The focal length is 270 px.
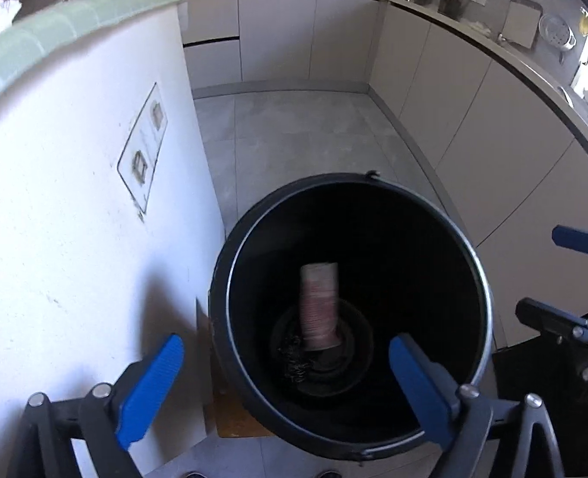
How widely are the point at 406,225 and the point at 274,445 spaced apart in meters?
0.732

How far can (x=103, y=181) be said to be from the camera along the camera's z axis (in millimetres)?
175

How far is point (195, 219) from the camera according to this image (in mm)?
520

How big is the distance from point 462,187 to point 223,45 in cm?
147.6

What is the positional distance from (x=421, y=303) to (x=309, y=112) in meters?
1.445

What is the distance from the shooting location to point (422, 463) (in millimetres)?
565

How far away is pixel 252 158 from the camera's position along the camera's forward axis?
3.939ft

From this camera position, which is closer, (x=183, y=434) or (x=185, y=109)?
(x=183, y=434)

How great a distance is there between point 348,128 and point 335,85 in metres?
0.479

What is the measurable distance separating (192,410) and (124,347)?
191 millimetres

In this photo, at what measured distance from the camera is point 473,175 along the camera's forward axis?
887 millimetres

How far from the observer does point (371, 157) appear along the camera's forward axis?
127.2cm

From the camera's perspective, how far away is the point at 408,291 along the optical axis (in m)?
0.300

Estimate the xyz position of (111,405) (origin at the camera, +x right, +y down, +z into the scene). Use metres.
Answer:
(-0.056, 0.049, 0.054)

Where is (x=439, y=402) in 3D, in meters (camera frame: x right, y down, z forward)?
(0.047, 0.050, 0.062)

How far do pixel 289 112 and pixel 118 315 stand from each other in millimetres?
1507

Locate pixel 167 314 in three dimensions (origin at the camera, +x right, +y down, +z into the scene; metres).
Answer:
(-0.155, 0.091, 0.289)

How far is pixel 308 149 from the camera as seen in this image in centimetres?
126.3

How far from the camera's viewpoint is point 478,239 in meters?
0.908

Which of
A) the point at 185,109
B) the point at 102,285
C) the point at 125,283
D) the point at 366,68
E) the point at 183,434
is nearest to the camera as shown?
the point at 102,285

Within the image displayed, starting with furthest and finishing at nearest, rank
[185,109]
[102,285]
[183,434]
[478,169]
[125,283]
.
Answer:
[478,169], [185,109], [183,434], [125,283], [102,285]

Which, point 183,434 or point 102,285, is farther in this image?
point 183,434

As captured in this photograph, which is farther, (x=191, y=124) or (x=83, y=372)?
(x=191, y=124)
